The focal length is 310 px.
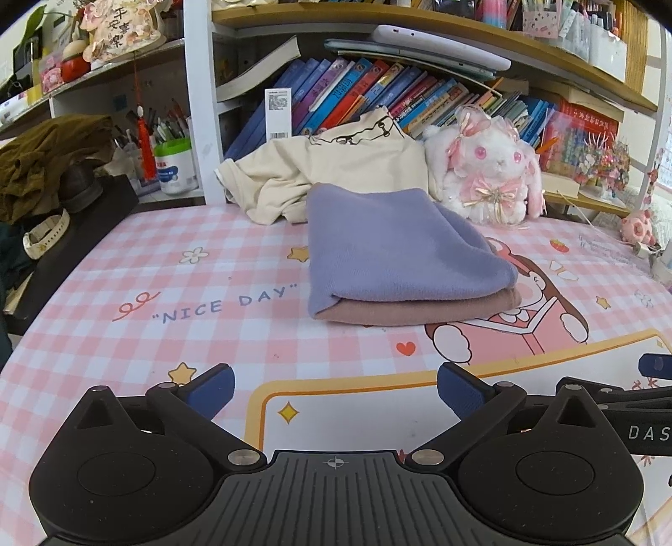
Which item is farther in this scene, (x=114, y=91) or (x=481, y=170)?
(x=114, y=91)

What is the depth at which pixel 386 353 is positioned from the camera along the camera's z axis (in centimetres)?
25.4

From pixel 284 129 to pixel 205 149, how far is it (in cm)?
13.1

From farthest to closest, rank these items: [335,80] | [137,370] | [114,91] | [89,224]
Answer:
[114,91] → [335,80] → [89,224] → [137,370]

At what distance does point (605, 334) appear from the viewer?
26.0 centimetres

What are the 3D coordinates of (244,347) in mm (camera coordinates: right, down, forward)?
(-79, 50, 256)

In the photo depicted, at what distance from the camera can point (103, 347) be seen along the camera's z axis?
0.801ft

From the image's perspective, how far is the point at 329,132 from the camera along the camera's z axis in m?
0.465

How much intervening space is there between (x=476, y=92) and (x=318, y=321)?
51.6 cm

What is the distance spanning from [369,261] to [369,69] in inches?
15.25

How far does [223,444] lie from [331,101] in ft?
1.767

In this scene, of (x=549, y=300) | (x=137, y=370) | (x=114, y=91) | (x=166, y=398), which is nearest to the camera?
(x=166, y=398)

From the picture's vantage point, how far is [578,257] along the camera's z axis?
387mm

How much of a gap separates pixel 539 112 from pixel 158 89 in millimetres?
863

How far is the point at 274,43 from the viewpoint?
1.586ft

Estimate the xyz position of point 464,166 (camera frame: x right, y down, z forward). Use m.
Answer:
(0.185, -0.178, 0.404)

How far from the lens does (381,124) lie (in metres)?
0.458

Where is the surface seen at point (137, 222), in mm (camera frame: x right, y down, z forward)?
(-346, -115, 456)

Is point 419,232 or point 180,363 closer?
point 180,363

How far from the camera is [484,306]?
0.272m

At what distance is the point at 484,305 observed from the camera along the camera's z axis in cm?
27.2

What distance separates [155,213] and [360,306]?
436 mm

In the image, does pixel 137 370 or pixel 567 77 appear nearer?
pixel 137 370
